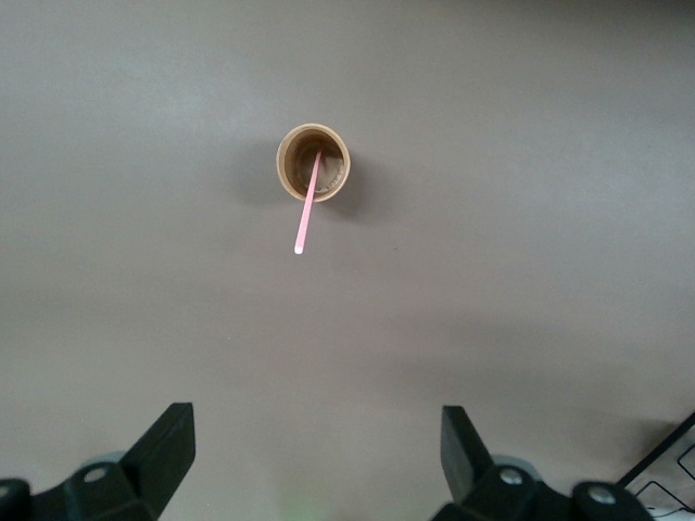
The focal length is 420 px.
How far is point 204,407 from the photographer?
636 mm

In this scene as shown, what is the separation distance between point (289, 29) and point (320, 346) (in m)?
0.44

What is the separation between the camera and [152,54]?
0.55 m

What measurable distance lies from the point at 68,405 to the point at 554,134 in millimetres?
811

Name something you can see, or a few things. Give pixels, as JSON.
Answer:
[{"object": "wooden cup", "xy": [308, 162]}]

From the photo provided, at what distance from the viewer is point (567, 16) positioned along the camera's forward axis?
54.2 centimetres

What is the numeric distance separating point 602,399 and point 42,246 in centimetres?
85.5

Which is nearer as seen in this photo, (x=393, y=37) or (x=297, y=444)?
(x=393, y=37)

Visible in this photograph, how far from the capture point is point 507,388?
2.071 ft

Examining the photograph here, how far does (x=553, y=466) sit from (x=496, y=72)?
0.59 m

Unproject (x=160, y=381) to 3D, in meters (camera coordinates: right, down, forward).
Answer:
(-0.286, 0.180, 0.628)

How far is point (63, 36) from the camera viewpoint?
54.5 cm

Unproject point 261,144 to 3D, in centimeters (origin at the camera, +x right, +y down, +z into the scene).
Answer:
(-12.1, -15.9, 57.0)

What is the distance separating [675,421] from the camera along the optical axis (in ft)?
2.10

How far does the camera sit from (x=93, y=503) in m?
0.10

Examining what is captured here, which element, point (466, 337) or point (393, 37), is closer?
point (393, 37)

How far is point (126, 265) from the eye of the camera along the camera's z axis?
598mm
